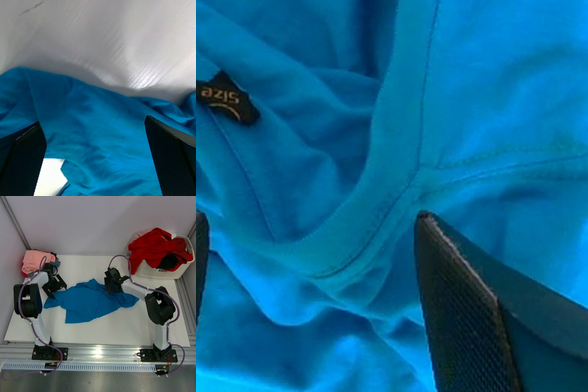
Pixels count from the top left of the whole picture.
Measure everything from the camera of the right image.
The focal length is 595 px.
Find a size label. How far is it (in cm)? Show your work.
Position in the image: (223, 98)
Edge pixels: (204, 80), (249, 125)
Size in pixels = √((249 - 204)² + (125 - 80)²) = 64 px
Real size ≈ 1.6 cm
Depth = focal length × real size / size in pixels = 595 × 1.6 / 64 = 14.9 cm
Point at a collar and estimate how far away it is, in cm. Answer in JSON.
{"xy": [390, 155], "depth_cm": 15.4}
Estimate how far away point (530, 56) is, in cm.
15.9
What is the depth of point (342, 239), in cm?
15.1
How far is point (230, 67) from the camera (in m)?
0.16
